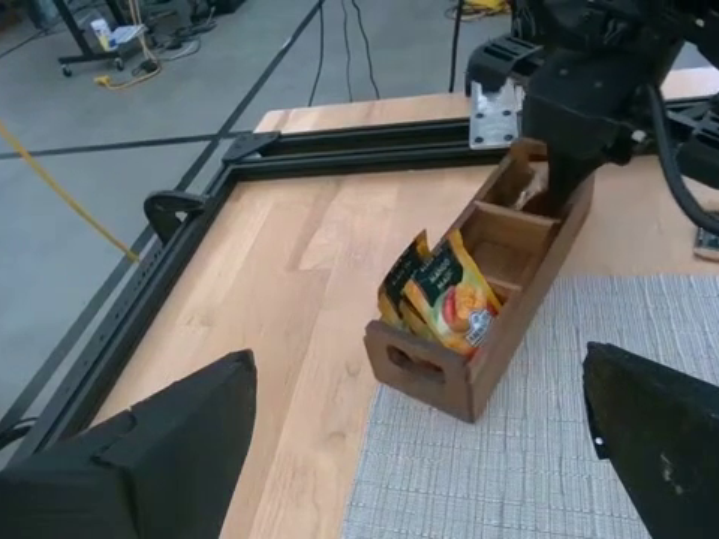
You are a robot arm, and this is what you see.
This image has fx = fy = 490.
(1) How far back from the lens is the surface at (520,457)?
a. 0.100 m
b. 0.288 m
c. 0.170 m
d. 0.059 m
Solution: b
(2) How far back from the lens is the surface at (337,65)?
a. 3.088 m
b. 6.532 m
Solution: a
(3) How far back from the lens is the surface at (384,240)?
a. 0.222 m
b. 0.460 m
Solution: b
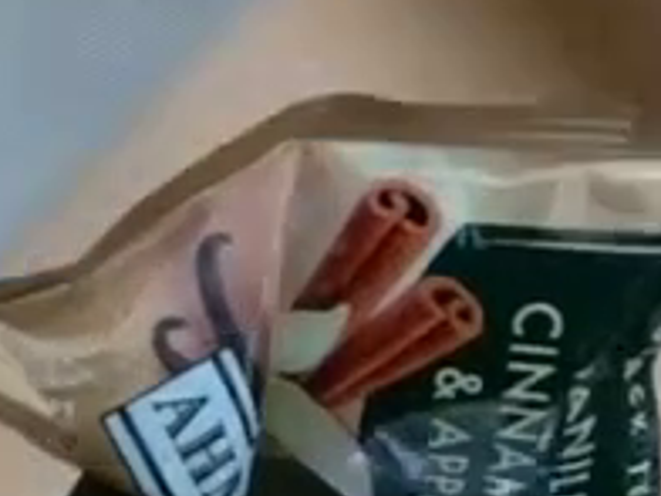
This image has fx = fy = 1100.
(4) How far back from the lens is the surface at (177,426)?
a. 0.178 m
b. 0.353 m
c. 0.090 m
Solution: c
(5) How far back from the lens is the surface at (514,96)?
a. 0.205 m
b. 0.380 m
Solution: a
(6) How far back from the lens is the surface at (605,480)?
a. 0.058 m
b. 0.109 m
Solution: b
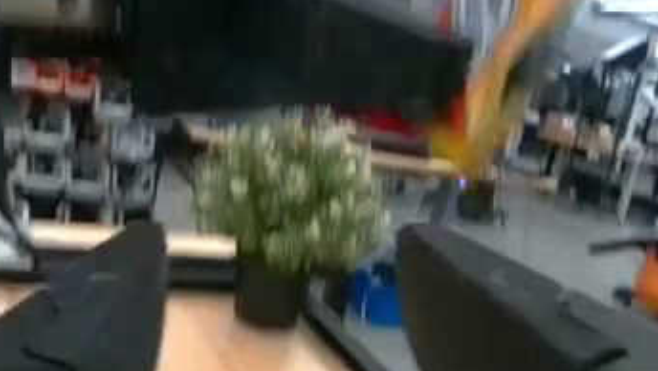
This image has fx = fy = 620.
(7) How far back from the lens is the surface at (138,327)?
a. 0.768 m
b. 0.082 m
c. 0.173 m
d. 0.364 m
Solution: b
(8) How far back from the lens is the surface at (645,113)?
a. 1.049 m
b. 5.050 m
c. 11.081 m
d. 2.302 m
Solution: b
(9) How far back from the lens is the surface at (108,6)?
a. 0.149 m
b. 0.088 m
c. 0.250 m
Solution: a
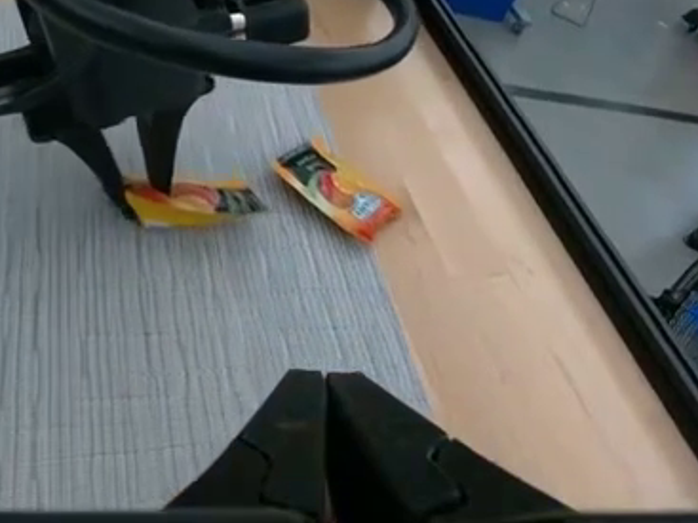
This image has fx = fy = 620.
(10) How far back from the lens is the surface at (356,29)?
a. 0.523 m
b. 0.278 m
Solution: a
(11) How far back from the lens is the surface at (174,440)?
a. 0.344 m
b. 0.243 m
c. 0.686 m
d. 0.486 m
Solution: b
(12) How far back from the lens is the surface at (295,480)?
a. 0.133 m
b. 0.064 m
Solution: b
